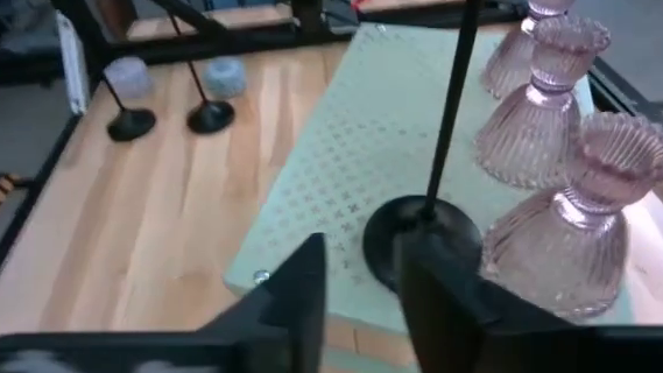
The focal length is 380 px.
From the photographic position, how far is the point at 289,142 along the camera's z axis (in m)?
0.498

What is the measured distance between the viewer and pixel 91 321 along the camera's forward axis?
35.5 centimetres

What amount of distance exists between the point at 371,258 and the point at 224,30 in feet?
1.822

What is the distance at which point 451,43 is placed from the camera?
0.374 metres

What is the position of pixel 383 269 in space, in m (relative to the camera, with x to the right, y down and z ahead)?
(0.029, 0.046, 0.208)

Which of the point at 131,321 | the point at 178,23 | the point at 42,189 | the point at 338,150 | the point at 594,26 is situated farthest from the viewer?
the point at 178,23

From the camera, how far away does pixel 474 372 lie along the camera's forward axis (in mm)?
63

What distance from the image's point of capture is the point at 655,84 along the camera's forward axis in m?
1.819

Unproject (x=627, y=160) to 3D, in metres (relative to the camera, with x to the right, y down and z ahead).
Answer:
(0.111, -0.010, 0.141)

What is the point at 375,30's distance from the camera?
1.313 ft

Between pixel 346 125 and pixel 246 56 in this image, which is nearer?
pixel 346 125

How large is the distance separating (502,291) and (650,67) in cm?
250.7

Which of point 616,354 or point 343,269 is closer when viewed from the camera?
point 616,354

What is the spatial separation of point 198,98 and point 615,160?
55.1cm

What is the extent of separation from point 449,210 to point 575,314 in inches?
3.15

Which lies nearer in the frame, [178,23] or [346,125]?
[346,125]

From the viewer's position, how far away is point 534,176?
0.248 m

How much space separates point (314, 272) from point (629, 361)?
0.055 meters

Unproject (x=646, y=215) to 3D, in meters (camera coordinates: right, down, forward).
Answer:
(0.321, 0.029, 0.382)

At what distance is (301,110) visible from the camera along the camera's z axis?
21.33 inches

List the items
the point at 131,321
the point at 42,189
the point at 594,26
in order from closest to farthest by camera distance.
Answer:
the point at 594,26 → the point at 131,321 → the point at 42,189

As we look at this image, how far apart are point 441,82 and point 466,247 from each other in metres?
0.177

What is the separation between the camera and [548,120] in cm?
23.3
